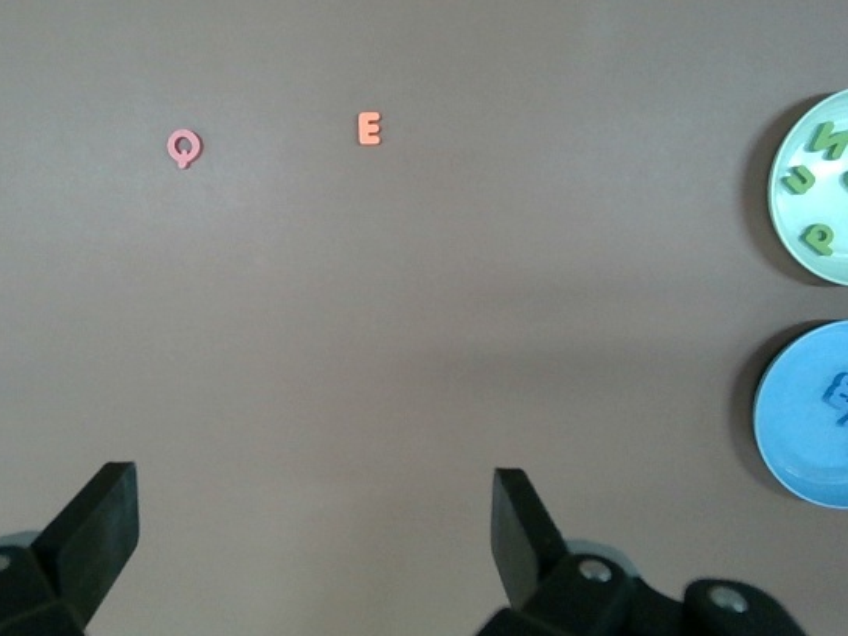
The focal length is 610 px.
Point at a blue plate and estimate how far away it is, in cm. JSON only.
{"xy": [802, 402], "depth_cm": 62.7}
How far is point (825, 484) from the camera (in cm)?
63.2
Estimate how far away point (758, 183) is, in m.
0.618
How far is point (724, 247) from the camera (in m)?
0.624
